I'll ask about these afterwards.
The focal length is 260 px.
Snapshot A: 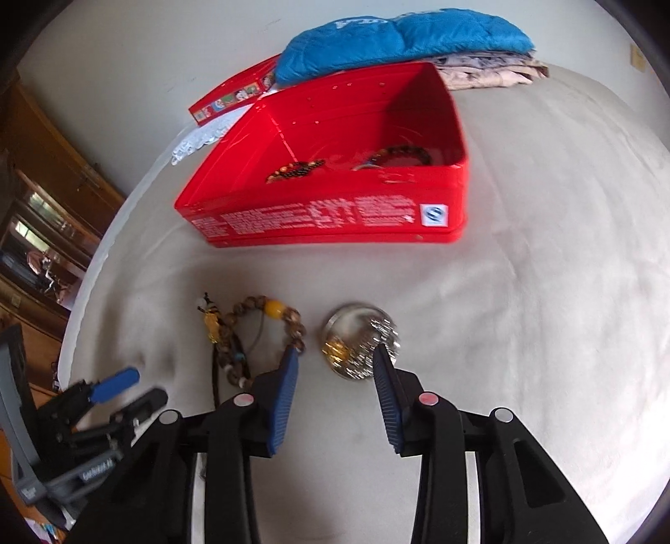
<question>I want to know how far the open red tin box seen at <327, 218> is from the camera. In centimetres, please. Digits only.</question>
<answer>17.4</answer>
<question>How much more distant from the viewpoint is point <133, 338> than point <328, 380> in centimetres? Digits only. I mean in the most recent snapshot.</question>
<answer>9.0</answer>
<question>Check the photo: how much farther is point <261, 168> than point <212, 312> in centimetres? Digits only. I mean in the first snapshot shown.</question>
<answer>9.9</answer>
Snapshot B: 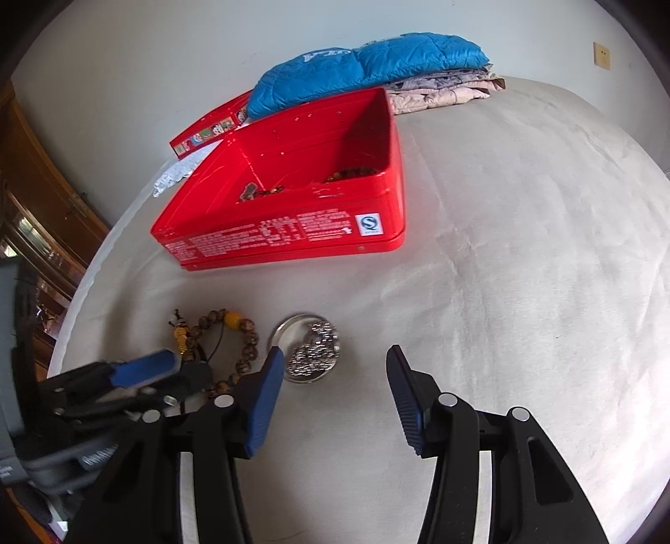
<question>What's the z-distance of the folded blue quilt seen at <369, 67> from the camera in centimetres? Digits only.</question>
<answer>31.4</answer>
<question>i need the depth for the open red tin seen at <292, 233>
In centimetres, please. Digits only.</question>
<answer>18.9</answer>
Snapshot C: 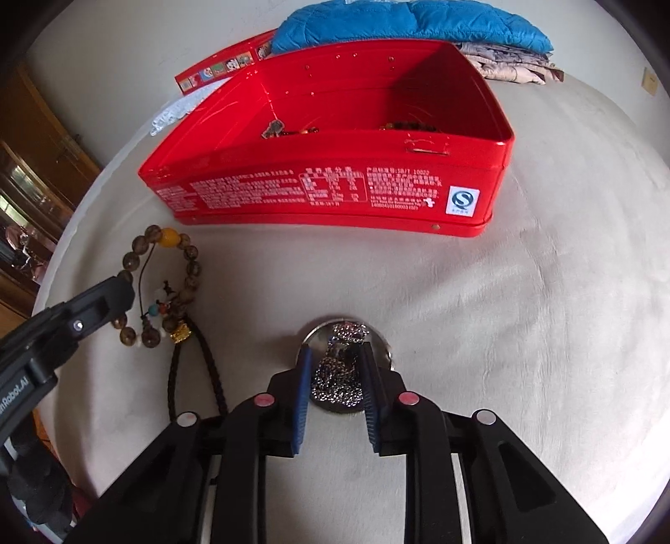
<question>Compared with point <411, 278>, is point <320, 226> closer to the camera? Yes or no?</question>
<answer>no</answer>
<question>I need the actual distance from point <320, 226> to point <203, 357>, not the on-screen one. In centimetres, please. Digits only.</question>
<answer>11.0</answer>
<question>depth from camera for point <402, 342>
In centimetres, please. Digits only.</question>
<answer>11.9</answer>
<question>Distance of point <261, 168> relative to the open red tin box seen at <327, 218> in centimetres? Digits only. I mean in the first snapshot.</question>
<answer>18.6</answer>
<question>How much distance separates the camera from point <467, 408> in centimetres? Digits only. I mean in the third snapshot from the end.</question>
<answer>11.8</answer>
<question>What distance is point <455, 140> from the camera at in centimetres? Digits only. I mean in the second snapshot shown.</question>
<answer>25.2</answer>
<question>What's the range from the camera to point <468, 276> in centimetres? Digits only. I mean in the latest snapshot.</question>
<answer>12.5</answer>
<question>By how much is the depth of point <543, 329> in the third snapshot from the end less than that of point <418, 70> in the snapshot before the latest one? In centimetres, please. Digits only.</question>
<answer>18.1</answer>
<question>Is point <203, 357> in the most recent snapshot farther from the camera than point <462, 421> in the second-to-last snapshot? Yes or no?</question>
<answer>yes</answer>
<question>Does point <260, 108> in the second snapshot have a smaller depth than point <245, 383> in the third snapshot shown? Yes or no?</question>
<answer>no</answer>
